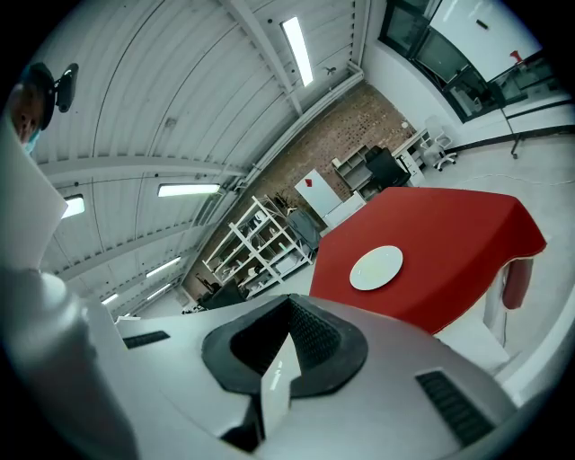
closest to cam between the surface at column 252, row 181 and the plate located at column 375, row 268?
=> The plate located at column 375, row 268
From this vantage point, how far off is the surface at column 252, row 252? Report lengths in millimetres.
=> Approximately 2616 mm
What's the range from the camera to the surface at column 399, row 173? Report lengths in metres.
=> Approximately 1.567 m
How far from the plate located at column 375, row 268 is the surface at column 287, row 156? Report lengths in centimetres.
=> Approximately 270.9 cm
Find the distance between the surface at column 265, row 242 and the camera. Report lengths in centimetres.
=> Approximately 301.0 cm
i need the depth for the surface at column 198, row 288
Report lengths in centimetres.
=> Approximately 340.5 cm
